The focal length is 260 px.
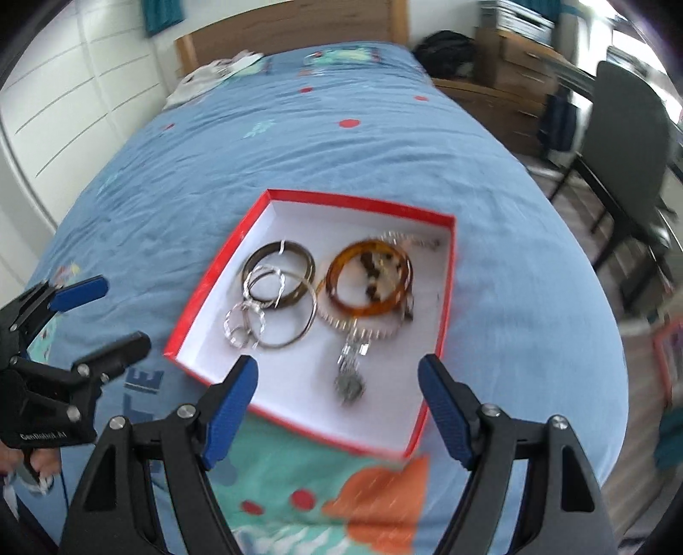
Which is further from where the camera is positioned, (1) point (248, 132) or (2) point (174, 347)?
(1) point (248, 132)

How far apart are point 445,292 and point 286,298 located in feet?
0.438

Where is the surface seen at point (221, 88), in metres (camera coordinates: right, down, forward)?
(-0.589, -1.004, 0.942)

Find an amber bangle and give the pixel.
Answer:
[369, 278]

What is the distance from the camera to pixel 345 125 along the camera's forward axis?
43.9cm

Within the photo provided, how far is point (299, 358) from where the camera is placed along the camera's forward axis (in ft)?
0.677

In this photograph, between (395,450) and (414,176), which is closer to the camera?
(395,450)

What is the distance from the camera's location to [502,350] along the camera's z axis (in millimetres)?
176

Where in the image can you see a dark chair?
(628,141)

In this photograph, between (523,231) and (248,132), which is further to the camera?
(248,132)

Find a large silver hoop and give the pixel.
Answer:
(310, 316)

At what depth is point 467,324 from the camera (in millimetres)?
194

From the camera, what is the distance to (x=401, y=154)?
34.6 cm

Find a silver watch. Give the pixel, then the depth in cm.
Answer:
[350, 380], 18.2 cm

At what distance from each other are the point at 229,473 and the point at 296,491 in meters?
0.058

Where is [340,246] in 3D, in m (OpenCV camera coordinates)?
(0.003, -0.041, 0.261)

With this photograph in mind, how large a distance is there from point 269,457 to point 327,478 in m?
0.046

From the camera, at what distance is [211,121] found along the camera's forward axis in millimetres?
591

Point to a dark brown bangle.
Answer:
[280, 273]

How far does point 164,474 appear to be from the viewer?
157 mm

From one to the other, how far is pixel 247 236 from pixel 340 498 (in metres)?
0.256

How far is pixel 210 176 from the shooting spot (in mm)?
379
